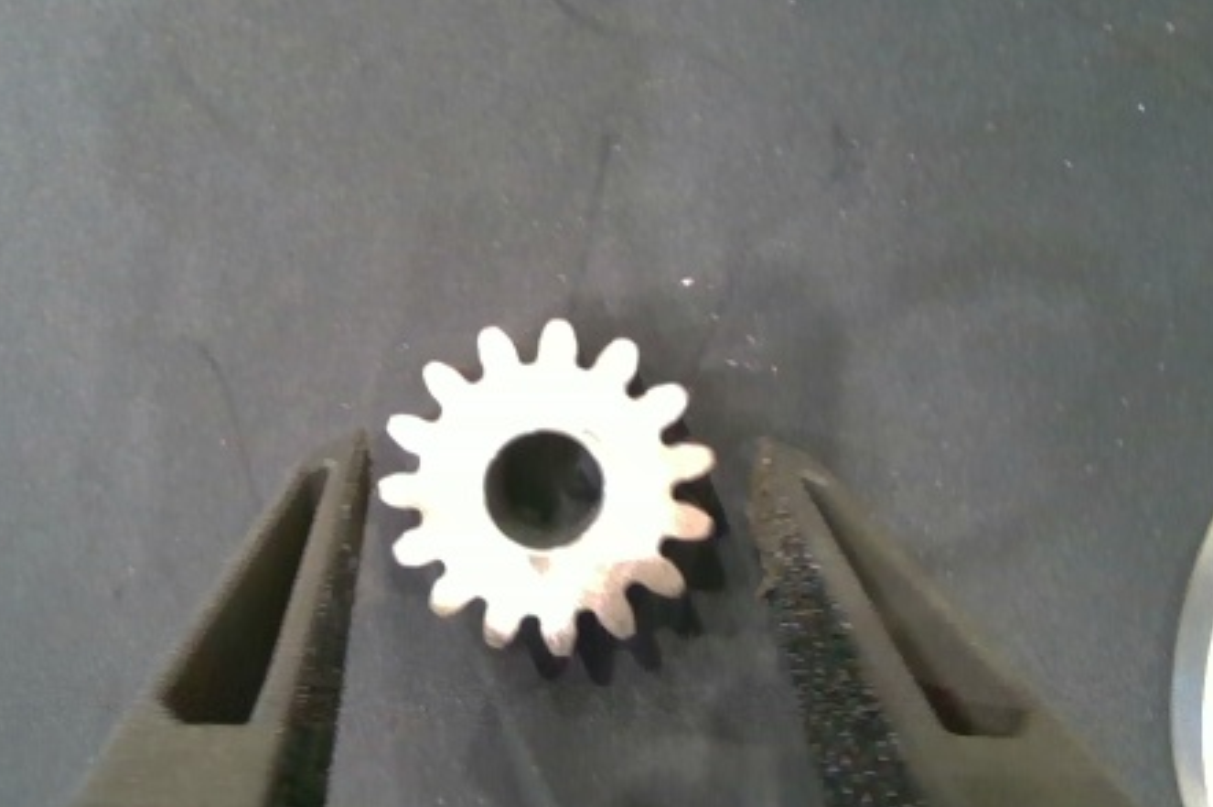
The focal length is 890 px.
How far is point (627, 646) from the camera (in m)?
0.138
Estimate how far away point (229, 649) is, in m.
0.086
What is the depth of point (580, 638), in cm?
13.9
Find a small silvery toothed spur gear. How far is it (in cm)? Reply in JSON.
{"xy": [552, 492], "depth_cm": 13.6}
